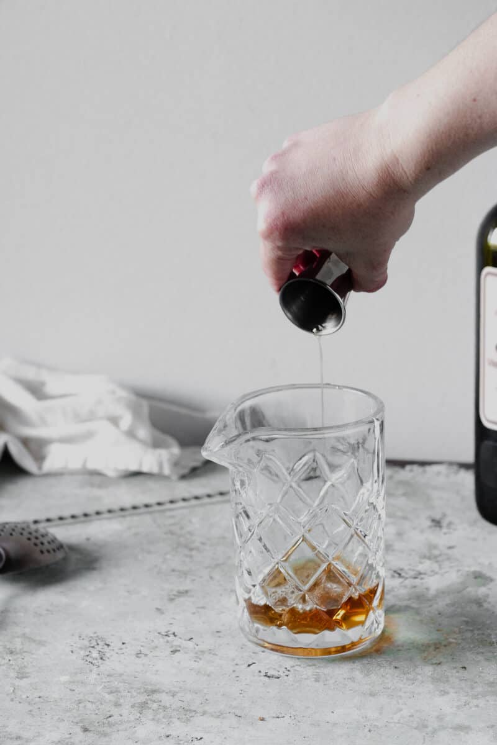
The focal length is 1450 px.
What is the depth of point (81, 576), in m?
0.971
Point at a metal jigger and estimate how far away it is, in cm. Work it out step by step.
Position in the image: (317, 292)
Opposite edges: (311, 333), (322, 250)
Size in the image = sqrt((322 - 311)**2 + (333 - 250)**2) = 84 px
True size ~ 5.0 cm
Distance from the camera = focal length * true size / size in the image = 1450 * 5.0 / 84 = 86.3 cm
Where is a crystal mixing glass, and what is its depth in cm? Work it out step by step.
Position in the image: (305, 514)
Opposite edges: (296, 385), (317, 655)
Size in the image = sqrt((317 - 296)**2 + (655 - 385)**2) = 271 px
True size ~ 16.0 cm
Distance from the camera = focal length * true size / size in the image = 1450 * 16.0 / 271 = 85.6 cm
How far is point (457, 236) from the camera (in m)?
1.123
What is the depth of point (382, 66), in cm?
109.1
